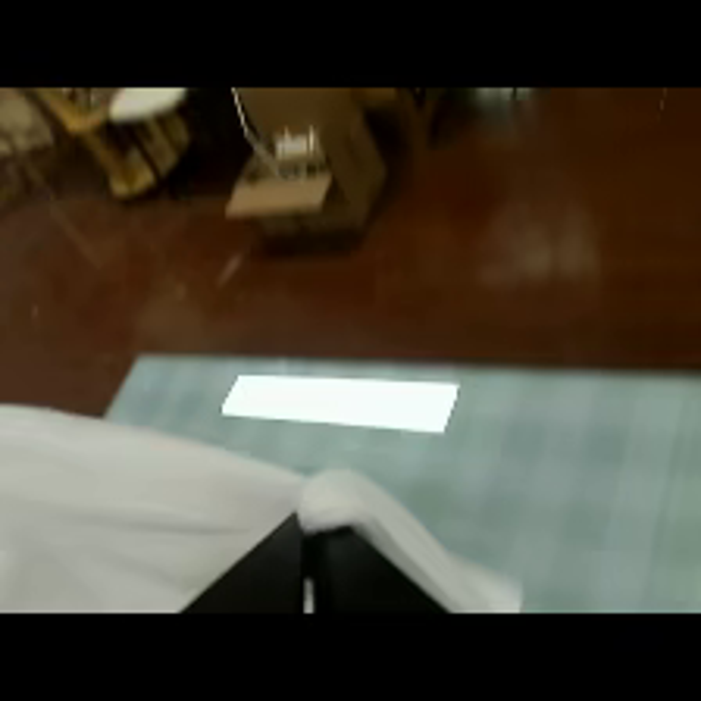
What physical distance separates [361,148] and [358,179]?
0.085m

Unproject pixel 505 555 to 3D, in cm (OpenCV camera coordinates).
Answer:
(18.2, 15.0, 65.0)

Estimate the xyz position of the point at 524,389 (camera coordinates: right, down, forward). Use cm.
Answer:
(22.5, -0.1, 73.6)

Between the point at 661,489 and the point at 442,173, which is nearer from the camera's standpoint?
the point at 661,489

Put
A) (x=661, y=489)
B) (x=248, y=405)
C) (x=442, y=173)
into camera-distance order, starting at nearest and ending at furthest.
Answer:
(x=661, y=489), (x=248, y=405), (x=442, y=173)

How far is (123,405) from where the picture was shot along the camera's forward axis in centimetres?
102.2

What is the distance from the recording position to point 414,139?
213.2 centimetres

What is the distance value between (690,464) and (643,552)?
9.0cm

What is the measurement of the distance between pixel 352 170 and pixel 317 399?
1315mm

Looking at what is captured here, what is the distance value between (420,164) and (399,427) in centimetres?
147.8

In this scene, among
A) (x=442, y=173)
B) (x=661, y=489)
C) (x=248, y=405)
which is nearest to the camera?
(x=661, y=489)

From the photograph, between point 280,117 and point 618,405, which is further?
point 280,117

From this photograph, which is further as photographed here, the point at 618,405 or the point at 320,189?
the point at 320,189

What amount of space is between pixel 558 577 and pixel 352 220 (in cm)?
159.1

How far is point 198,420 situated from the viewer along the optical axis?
36.65 inches

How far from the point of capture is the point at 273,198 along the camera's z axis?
2096mm

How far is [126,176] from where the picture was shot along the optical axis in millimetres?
2785

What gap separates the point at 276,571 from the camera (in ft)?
0.496

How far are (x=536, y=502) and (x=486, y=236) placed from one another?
4.002 ft

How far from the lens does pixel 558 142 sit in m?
1.847

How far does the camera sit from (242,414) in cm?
90.4

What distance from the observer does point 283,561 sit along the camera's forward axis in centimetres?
15.6

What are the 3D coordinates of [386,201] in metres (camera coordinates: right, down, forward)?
(0.233, -0.534, 2.035)
